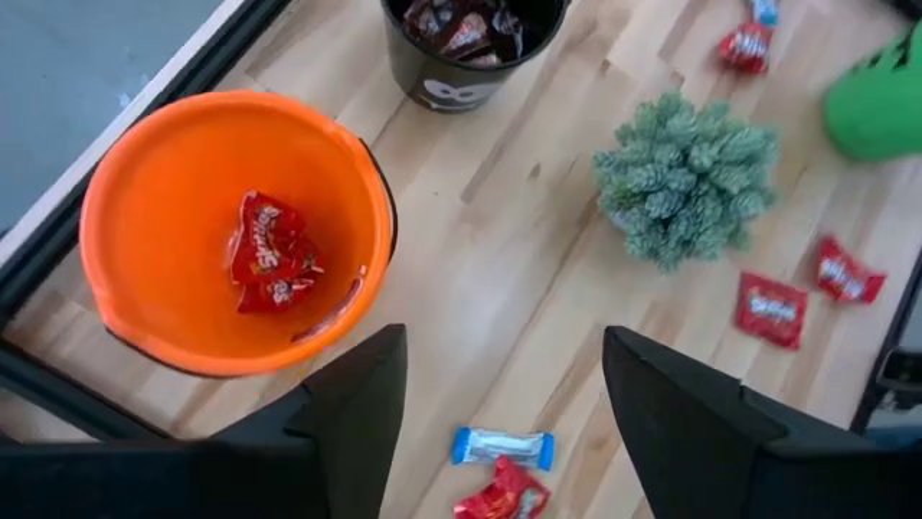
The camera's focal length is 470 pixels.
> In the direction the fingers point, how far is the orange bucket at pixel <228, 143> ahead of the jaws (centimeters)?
21.7 centimeters
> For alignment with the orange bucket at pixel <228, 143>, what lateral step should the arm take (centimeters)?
left: 16.7 centimeters
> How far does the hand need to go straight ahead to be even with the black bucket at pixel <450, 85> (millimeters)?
302 millimeters
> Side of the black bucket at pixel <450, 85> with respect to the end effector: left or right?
left
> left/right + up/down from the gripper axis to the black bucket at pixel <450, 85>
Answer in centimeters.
left: 2.3 centimeters, up: 6.2 centimeters
